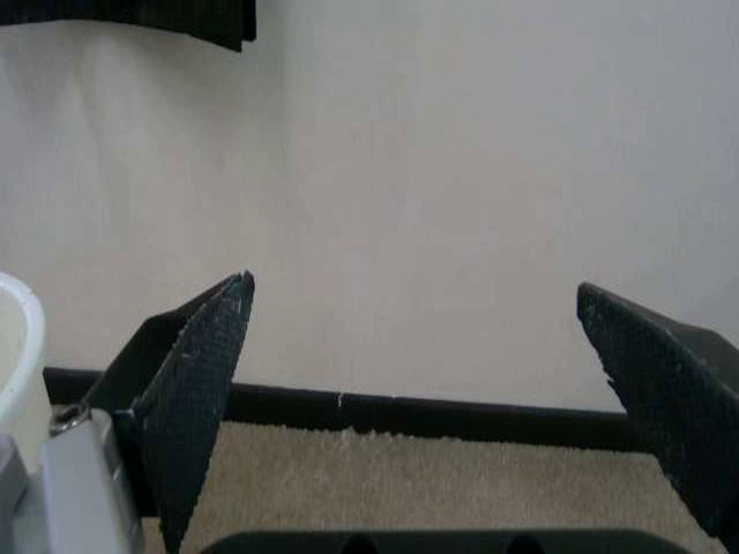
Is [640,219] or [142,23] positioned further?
[640,219]

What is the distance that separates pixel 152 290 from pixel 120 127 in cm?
15.8

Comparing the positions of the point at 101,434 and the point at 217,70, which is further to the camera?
the point at 217,70

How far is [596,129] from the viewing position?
0.403 meters

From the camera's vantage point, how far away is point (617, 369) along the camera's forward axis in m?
0.103

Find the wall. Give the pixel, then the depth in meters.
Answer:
(438, 186), 0.430 meters

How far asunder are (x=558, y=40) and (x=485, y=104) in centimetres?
8.2

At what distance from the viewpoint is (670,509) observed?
1.676ft

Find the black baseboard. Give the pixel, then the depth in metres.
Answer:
(403, 413), 0.552 metres

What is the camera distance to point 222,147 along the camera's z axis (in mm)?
419

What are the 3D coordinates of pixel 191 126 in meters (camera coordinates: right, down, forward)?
(-0.195, -0.129, 0.412)

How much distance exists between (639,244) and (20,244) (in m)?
0.775

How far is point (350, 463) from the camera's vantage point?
20.79 inches

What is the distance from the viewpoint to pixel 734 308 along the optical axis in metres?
0.482

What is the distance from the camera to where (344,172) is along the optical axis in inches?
16.80

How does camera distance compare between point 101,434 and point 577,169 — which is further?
point 577,169

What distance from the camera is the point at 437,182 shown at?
429mm

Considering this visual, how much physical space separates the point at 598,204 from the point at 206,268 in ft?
1.585

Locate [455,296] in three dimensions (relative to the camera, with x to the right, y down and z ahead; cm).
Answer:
(11.5, 1.5, 48.2)

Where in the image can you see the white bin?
(17,359)
